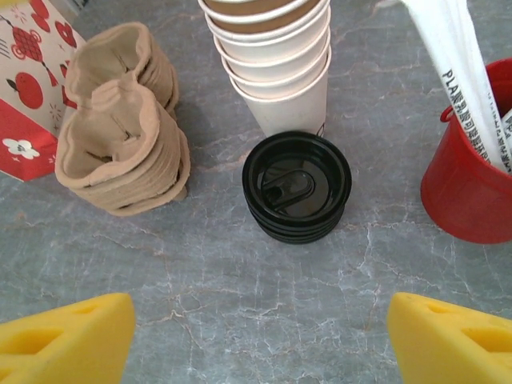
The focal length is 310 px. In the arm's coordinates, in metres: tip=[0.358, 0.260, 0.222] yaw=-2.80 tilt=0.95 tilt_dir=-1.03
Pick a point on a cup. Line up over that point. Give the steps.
Cup: pixel (466, 194)
Going straight down, the gripper lands at: (323, 331)
Error right in the image ~ 0.114 m
Error up in the image ~ 0.084 m
Image right, in the arm's axes = (cos(yaw), sin(yaw)) = (cos(-2.80), sin(-2.80)) = (-0.942, -0.335)
Image up, in the arm's axes = (-sin(yaw), cos(yaw)) = (0.335, -0.942)
Move = error right * image right + error up * image up = 0.114 * (-0.942, -0.335) + 0.084 * (0.335, -0.942) = (-0.079, -0.117) m
Goal = tip + move = (0.358, 0.260) + (-0.079, -0.117) = (0.279, 0.143) m
Distance to move = sqrt((-0.079)**2 + (-0.117)**2) = 0.141 m
Lined up before moving (within 0.02 m)? 0.141 >= 0.02, so no
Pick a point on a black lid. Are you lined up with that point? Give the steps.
Black lid: pixel (296, 176)
Going straight down, the gripper lands at: (323, 331)
Error right in the image ~ -0.007 m
Error up in the image ~ 0.126 m
Image right, in the arm's axes = (cos(yaw), sin(yaw)) = (cos(-2.80), sin(-2.80)) = (-0.942, -0.335)
Image up, in the arm's axes = (-sin(yaw), cos(yaw)) = (0.335, -0.942)
Move = error right * image right + error up * image up = -0.007 * (-0.942, -0.335) + 0.126 * (0.335, -0.942) = (0.049, -0.116) m
Goal = tip + move = (0.358, 0.260) + (0.049, -0.116) = (0.407, 0.144) m
Distance to move = sqrt(0.049**2 + (-0.116)**2) = 0.126 m
Lined up (within 0.02 m)? 0.126 >= 0.02, so no
